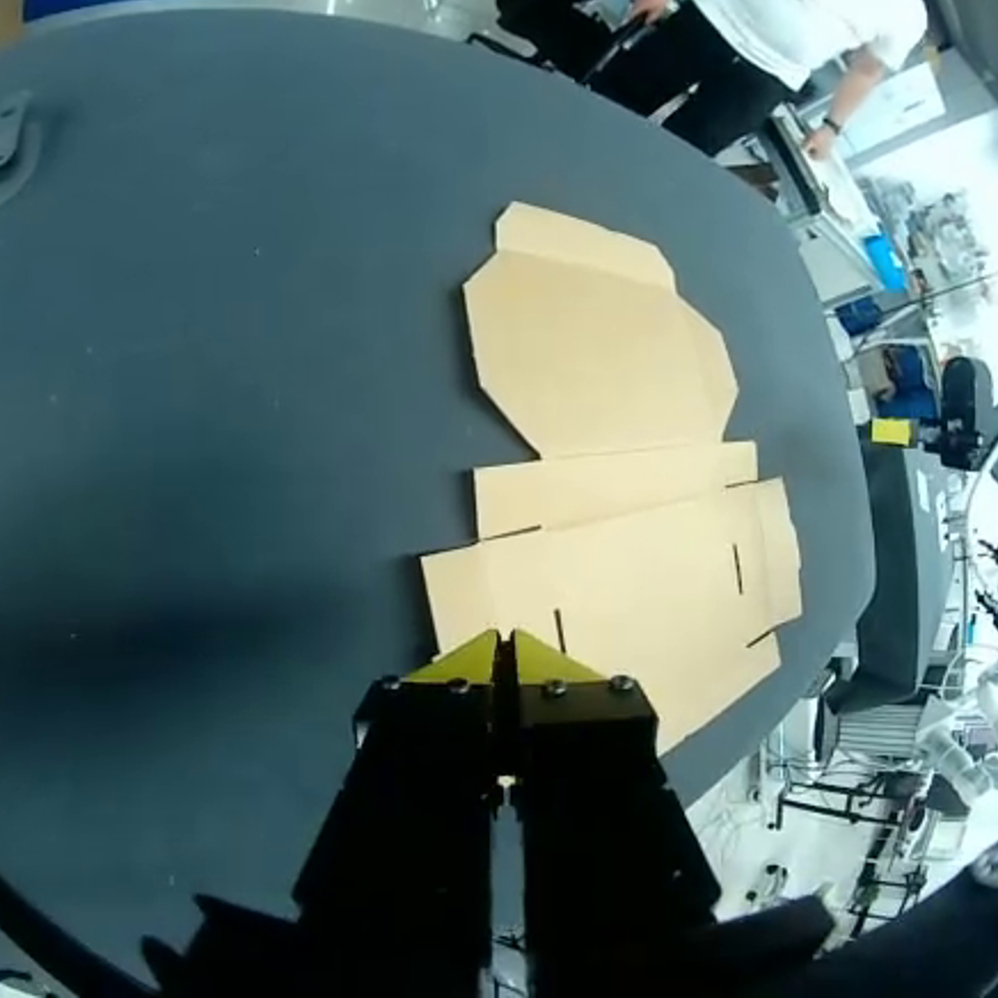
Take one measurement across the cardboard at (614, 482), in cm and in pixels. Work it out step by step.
Real size ≈ 3.8 cm
Edge pixels: (611, 455), (619, 514)
Apparent size = √((619 − 611)² + (514 − 455)²) = 60 px
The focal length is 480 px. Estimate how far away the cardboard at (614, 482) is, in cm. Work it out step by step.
Distance from the camera = focal length × real size / apparent size = 480 × 3.8 / 60 = 30.4 cm
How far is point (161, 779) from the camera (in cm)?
13.8
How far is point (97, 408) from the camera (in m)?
0.157
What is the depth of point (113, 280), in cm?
16.5
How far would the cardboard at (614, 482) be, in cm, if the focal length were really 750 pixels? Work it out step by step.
Distance from the camera = focal length × real size / apparent size = 750 × 3.8 / 60 = 47.5 cm
